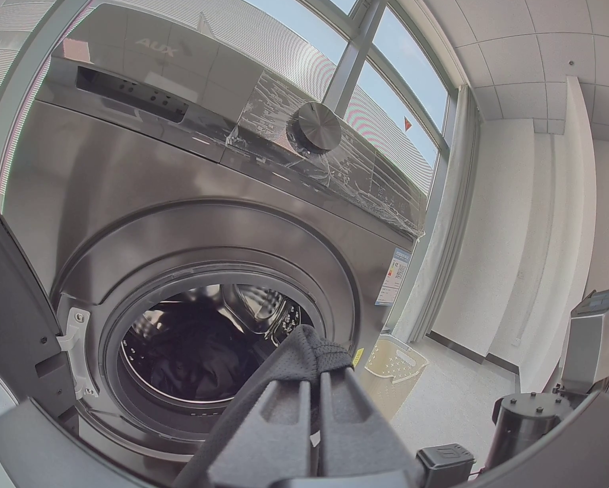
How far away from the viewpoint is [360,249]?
0.30m

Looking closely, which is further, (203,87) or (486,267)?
(486,267)

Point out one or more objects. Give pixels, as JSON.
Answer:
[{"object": "cloth", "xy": [303, 356]}]

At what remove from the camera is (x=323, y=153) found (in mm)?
220

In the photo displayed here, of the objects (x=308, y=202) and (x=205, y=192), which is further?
(x=308, y=202)

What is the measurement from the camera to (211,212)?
19.2 centimetres

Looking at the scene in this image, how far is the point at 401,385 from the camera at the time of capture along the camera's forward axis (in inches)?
24.32

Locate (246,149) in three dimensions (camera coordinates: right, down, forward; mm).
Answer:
(-56, -90, 183)

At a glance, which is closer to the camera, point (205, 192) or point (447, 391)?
point (205, 192)

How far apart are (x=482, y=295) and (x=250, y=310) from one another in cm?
231.9

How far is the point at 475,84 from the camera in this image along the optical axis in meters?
1.44

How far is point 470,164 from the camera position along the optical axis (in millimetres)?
1746

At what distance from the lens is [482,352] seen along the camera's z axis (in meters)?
1.54

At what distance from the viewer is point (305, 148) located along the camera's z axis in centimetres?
20.9

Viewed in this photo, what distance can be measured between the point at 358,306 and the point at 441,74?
8.479 ft

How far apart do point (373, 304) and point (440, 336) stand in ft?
7.48

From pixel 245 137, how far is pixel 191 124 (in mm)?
51

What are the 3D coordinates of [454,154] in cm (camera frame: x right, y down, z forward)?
(144.6, -85.2, 160.8)
